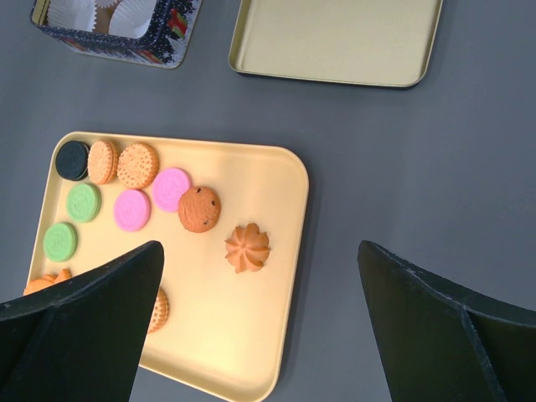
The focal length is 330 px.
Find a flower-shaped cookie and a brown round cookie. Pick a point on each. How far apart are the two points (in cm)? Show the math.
Flower-shaped cookie: at (248, 250), depth ≈ 28.7 cm
Brown round cookie: at (199, 205), depth ≈ 30.5 cm
Offset in the image plane ≈ 6.1 cm
Depth offset = 30.5 - 28.7 = 1.8 cm
Distance = sqrt(offset in the image plane^2 + depth offset^2) = sqrt(6.1^2 + 1.8^2) = 6.4 cm
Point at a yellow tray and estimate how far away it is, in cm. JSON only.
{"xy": [219, 345], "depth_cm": 29.6}
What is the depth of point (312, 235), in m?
0.28
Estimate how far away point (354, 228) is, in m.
0.27
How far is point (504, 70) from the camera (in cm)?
24.4
